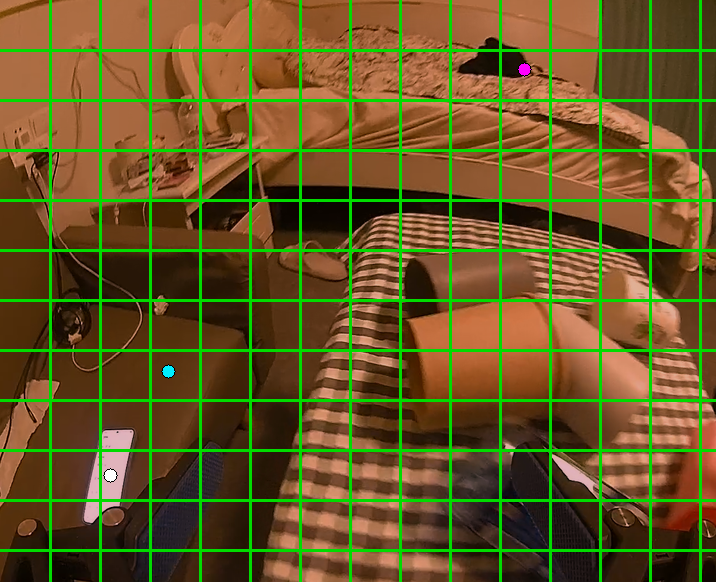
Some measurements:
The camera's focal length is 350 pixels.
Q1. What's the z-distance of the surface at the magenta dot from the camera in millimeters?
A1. I'd say 1371 mm.

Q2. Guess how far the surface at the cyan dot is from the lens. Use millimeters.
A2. Looks like 517 mm.

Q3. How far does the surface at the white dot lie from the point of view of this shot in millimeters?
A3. Looks like 357 mm.

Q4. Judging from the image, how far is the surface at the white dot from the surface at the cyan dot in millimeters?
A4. Estimated: 203 mm.

